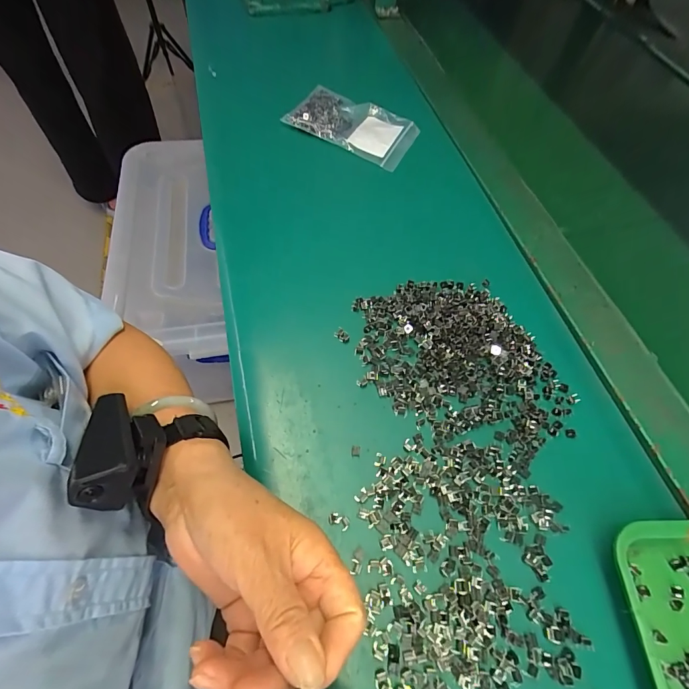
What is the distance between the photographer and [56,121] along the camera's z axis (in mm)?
1147

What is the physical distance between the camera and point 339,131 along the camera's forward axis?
46.3 centimetres

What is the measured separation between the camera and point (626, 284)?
43.6 cm

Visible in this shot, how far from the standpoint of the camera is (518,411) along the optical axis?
301 millimetres

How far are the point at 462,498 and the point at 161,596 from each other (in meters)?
0.265

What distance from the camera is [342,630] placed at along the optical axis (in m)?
0.181

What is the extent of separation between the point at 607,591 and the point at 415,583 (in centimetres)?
12.3

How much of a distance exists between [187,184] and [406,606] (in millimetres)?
943

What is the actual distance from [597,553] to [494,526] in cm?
7.0

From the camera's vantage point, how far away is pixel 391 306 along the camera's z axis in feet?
1.097

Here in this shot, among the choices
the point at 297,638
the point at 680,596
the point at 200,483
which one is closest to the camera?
the point at 297,638

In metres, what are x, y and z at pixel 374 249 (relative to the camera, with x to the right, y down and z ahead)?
(0.056, -0.178, 0.706)

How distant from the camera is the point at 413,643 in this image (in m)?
0.221

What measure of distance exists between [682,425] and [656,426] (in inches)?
0.82

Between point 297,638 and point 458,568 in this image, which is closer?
point 297,638

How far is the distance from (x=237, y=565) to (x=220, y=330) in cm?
58.7

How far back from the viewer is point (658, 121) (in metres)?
0.916

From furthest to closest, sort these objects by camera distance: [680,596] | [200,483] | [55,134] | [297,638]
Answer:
[55,134]
[680,596]
[200,483]
[297,638]

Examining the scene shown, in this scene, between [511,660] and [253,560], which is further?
[511,660]

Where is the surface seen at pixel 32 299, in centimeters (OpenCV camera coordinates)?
(-19.7, -2.8, 23.9)

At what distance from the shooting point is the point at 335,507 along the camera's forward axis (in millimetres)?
258

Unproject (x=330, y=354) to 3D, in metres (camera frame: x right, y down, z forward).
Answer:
(-0.012, 0.008, 0.320)

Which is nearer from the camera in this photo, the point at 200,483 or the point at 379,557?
the point at 200,483
